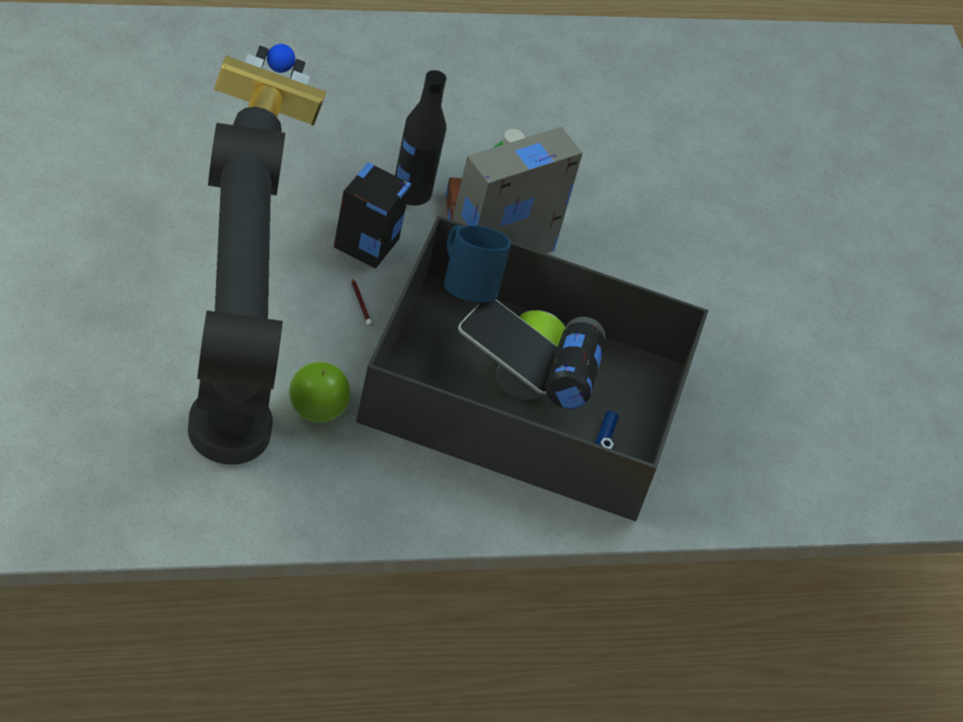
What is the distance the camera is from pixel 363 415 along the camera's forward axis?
294.8cm

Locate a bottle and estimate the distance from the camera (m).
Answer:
(423, 140), 3.137 m

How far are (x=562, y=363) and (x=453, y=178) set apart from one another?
0.477 m

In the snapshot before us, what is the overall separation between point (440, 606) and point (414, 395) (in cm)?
80.4

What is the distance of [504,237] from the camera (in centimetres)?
300.4

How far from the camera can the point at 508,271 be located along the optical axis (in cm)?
309.8

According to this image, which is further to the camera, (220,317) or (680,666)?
(680,666)

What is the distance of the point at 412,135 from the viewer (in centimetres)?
313.9

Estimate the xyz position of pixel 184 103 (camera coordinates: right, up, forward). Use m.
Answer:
(-0.446, 0.387, 3.294)

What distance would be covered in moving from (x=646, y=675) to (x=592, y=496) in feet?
2.466

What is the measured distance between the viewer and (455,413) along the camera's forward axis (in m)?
2.887

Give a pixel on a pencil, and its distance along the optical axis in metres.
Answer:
(361, 302), 3.091 metres

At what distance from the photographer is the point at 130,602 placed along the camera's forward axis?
351.0 centimetres

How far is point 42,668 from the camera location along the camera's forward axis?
3406 millimetres

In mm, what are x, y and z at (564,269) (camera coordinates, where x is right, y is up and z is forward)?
(116, 127, 3062)

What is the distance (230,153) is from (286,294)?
0.305 m

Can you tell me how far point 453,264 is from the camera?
2.983 metres

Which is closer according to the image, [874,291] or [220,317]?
[220,317]

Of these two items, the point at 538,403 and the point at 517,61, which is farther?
the point at 517,61
